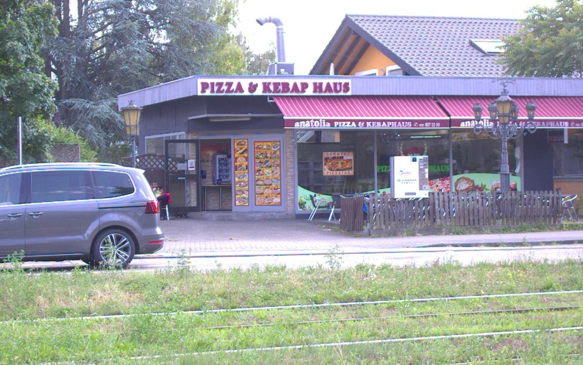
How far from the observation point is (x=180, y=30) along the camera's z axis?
61011mm

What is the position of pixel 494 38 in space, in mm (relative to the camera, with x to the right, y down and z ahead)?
(7508, -5306, 48571)

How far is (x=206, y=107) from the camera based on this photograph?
37476 millimetres

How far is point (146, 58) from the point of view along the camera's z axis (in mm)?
58961

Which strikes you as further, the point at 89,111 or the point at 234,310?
the point at 89,111

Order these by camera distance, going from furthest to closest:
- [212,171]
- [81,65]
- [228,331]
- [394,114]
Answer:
[81,65], [212,171], [394,114], [228,331]

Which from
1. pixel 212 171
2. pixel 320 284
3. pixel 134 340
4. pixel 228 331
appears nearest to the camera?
pixel 134 340

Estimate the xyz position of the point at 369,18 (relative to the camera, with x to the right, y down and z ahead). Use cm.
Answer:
(288, -606, 4873)

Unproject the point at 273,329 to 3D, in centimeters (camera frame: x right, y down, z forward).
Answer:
(-16, 133, 1196)

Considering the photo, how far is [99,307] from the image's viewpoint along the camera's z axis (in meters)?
13.8

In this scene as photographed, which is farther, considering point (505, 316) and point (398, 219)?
point (398, 219)

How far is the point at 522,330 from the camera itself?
12.0 meters

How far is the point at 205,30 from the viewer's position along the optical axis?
206 ft

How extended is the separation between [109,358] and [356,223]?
77.9 feet

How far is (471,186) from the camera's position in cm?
3805

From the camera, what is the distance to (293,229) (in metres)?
33.5

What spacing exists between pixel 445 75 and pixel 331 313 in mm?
30664

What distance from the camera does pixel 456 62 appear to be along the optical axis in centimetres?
4497

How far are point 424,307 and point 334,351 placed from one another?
13.6ft

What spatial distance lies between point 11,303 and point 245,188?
23908mm

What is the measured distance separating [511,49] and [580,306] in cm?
3362

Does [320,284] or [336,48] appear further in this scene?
[336,48]

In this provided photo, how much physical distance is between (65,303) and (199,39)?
5192 cm
